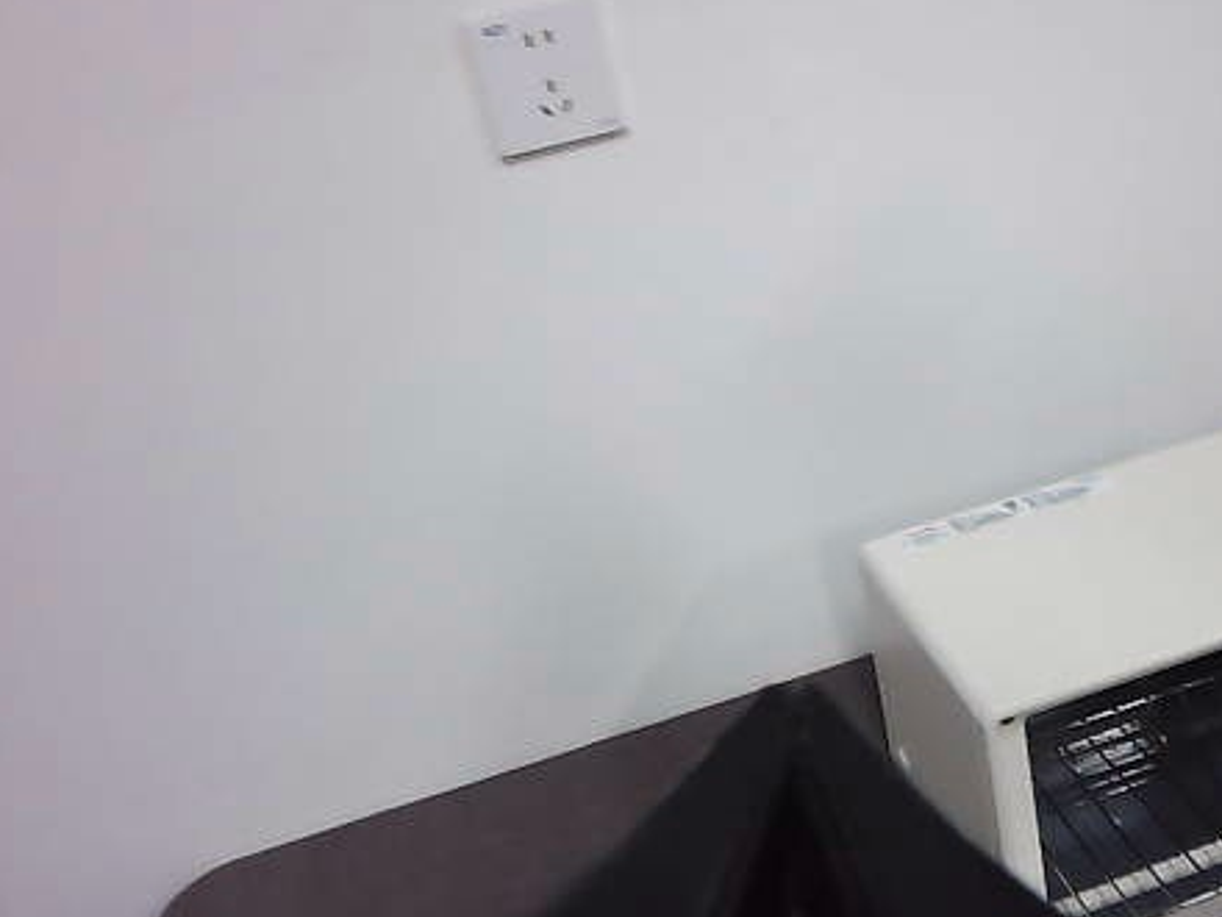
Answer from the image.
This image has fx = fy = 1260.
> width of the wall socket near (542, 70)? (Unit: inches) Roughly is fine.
3
